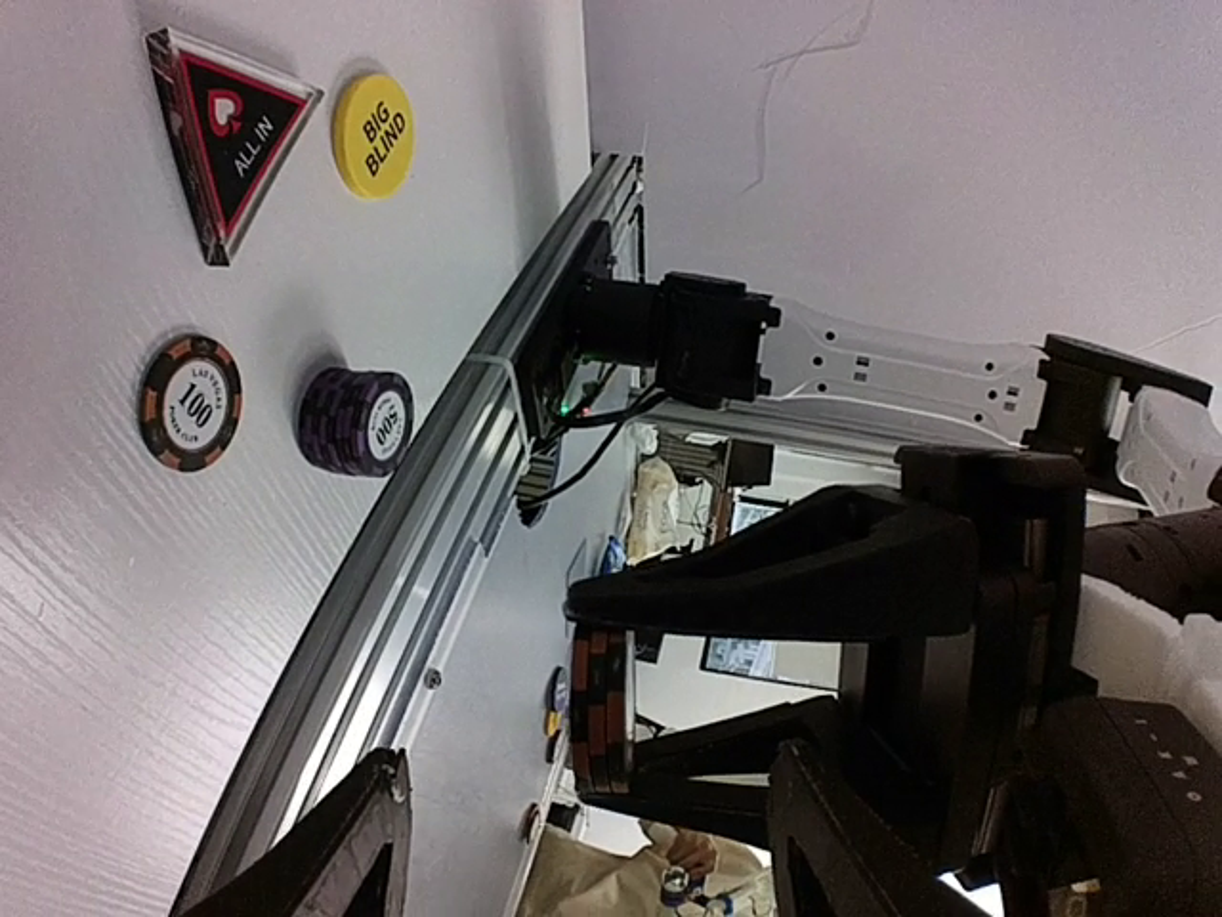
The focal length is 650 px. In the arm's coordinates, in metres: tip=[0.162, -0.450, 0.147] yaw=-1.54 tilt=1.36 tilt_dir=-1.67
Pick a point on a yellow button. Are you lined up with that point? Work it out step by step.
Yellow button: at (373, 134)
Going straight down, the gripper lands at: (41, 597)
Error right in the image ≈ 0.176 m
Error up in the image ≈ 0.077 m
Image right, in the arm's axes = (cos(yaw), sin(yaw)) = (cos(-1.54), sin(-1.54)) = (0.031, -1.000)
Image up, in the arm's axes = (-sin(yaw), cos(yaw)) = (1.000, 0.031)
Move = error right × image right + error up × image up = 0.176 × (0.031, -1.000) + 0.077 × (1.000, 0.031) = (0.082, -0.174) m
Target = tip + move = (0.162, -0.450) + (0.082, -0.174) = (0.244, -0.624) m
Distance to move = √(0.082² + (-0.174)²) = 0.192 m
Lined up (within 0.02 m)? 0.192 ≥ 0.02, so no
